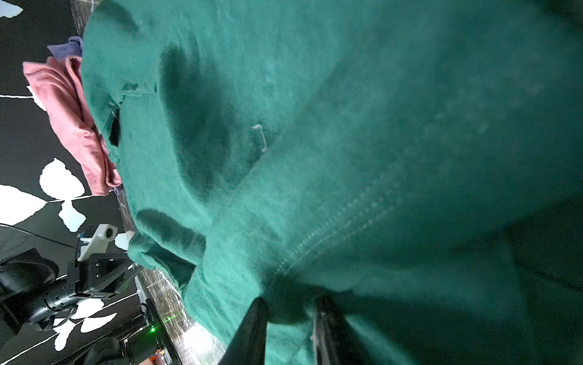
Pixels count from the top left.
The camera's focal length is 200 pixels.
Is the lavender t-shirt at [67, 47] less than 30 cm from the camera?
no
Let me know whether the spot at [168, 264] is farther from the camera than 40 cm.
no
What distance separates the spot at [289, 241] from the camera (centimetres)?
8.7
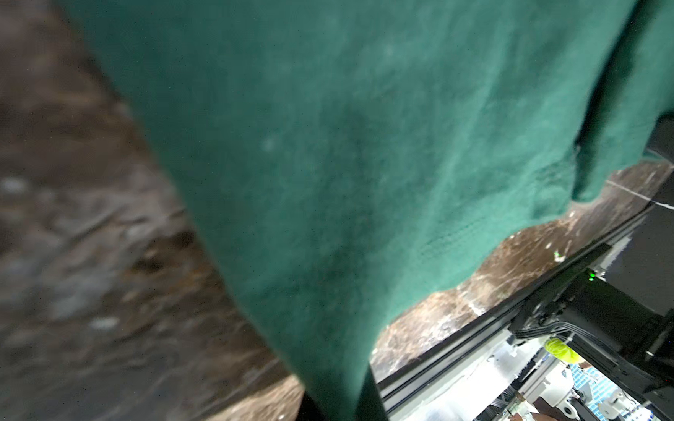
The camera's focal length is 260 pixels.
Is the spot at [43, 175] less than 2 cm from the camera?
no
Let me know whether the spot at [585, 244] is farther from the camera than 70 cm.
no
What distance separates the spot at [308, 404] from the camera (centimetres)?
6.6
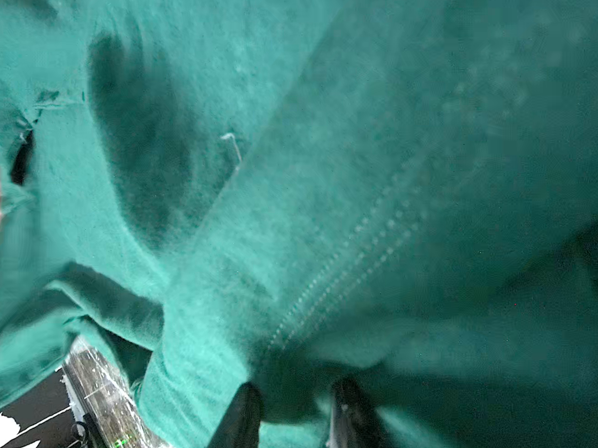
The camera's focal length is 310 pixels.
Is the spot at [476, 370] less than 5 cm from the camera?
no
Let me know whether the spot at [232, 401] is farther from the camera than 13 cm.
no
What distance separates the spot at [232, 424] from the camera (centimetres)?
7.5
